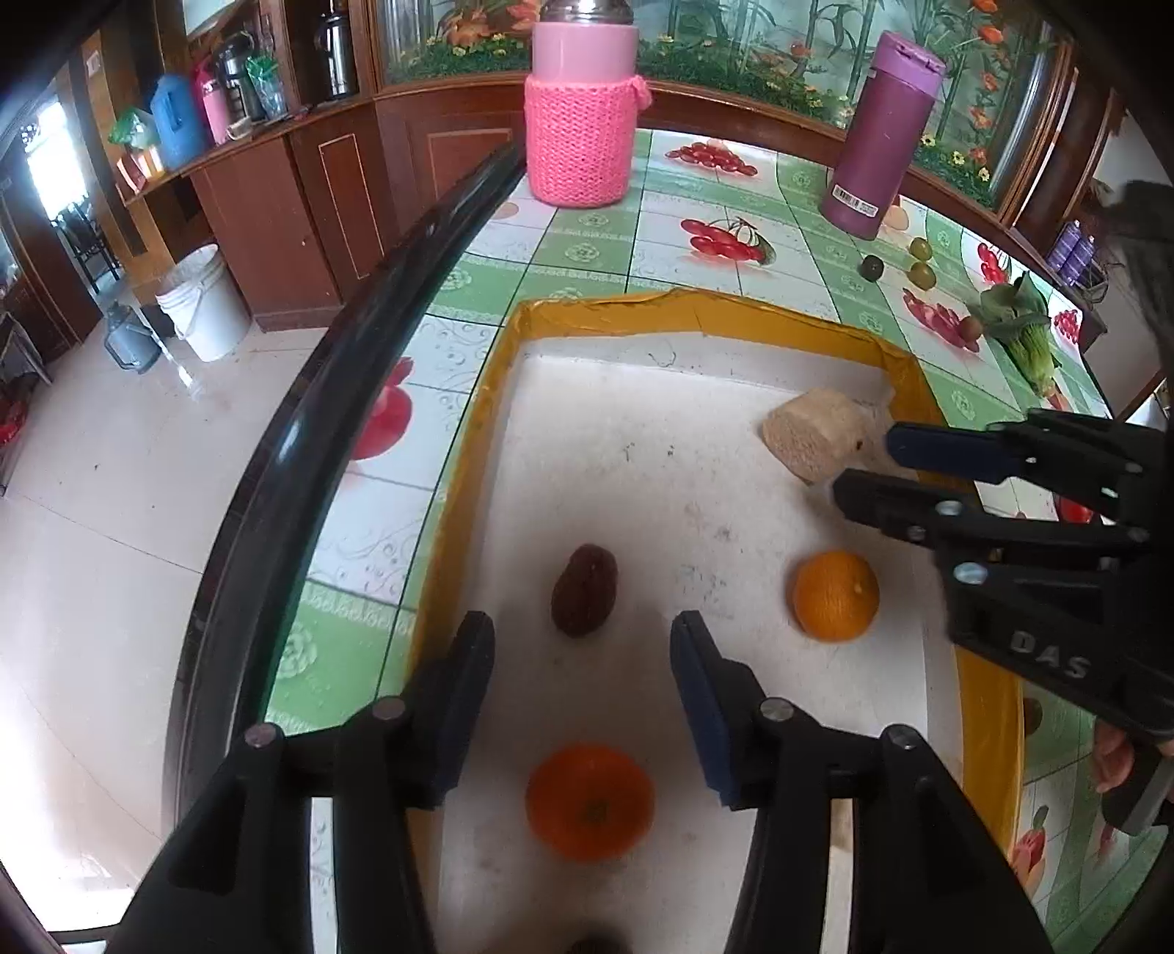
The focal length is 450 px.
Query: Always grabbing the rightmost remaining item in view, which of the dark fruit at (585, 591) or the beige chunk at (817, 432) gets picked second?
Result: the dark fruit
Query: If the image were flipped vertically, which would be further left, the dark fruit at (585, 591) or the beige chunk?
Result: the dark fruit
